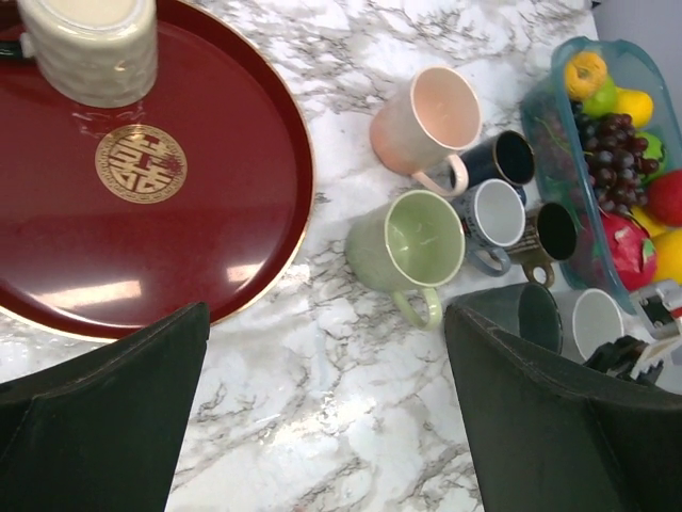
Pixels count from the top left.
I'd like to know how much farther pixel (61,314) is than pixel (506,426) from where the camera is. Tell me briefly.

That's about 22.1 centimetres.

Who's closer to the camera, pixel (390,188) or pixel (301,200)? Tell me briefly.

Looks like pixel (301,200).

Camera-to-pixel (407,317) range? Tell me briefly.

About 42.3 centimetres from the camera.

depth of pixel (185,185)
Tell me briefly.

It's 37.0 centimetres away.

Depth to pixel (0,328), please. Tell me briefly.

I'd say 30.2 centimetres.

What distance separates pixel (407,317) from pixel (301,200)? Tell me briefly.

Somewhere around 15.8 centimetres.

